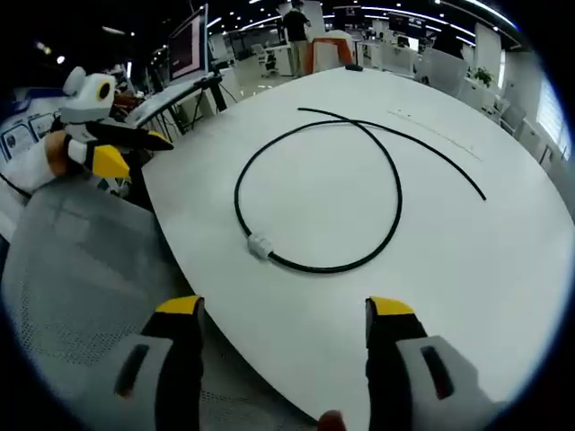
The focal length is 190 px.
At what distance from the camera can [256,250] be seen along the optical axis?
0.214m

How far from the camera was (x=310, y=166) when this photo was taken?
0.301 meters

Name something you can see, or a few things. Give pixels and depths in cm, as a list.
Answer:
- gland [259, 245]: 21.1 cm

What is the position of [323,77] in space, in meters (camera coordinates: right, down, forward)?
(0.158, -0.600, 0.648)

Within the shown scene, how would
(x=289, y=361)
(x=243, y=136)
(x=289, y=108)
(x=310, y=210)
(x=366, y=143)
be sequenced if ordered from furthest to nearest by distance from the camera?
(x=289, y=108), (x=243, y=136), (x=366, y=143), (x=310, y=210), (x=289, y=361)

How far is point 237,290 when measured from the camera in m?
0.200

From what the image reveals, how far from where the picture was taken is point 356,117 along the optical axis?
1.268 feet

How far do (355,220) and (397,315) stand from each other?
0.570 ft

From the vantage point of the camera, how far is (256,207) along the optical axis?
267 millimetres

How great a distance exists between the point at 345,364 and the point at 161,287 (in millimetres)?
242

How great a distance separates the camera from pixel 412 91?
516 mm

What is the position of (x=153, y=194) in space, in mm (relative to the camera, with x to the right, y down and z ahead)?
(-302, -49, 345)

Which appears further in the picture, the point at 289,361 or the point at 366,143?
the point at 366,143

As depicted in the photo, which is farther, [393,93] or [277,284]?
[393,93]

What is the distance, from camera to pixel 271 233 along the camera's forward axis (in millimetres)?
237

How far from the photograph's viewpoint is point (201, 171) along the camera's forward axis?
34.9cm

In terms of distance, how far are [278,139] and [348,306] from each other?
12.75 inches

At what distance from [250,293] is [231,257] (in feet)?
0.179
